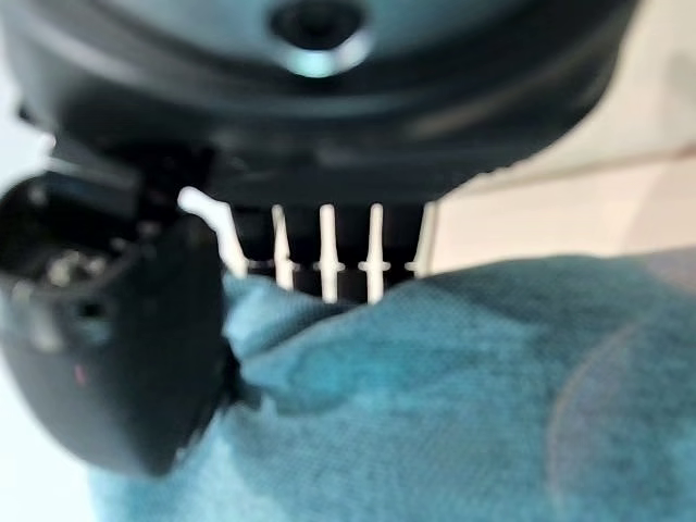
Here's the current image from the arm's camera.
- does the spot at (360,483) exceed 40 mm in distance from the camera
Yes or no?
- Yes
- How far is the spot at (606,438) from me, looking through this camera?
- 72 mm
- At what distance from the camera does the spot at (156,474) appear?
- 80 mm
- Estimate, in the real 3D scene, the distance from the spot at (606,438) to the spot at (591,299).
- 33 mm
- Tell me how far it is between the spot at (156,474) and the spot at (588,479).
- 99 mm
